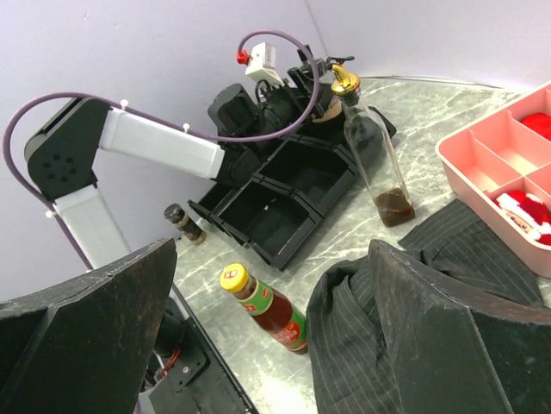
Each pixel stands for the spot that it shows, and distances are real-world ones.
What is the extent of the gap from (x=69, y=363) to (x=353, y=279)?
435 mm

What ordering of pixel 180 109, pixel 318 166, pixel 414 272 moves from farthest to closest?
1. pixel 180 109
2. pixel 318 166
3. pixel 414 272

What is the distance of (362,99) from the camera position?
16.91 inches

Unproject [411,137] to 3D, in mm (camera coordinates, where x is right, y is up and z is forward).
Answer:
(259, 136, 677)

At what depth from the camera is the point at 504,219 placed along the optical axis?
0.394m

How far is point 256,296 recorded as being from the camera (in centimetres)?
40.5

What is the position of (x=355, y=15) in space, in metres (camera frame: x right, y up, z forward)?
(0.175, 0.449, 0.796)

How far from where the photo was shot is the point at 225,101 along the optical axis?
20.49 inches

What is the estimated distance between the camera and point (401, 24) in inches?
28.60

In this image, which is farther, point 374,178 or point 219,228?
point 219,228

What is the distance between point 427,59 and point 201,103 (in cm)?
52.6

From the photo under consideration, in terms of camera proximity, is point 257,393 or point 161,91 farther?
point 161,91

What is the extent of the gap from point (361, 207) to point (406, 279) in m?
0.531

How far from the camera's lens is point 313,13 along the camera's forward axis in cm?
88.2

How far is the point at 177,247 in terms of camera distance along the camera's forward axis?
2.682 feet

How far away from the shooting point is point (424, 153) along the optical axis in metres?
0.631

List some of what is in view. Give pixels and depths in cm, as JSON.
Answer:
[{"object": "gold cap", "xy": [345, 83], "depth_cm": 40.2}]

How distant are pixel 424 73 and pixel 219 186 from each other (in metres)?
0.549
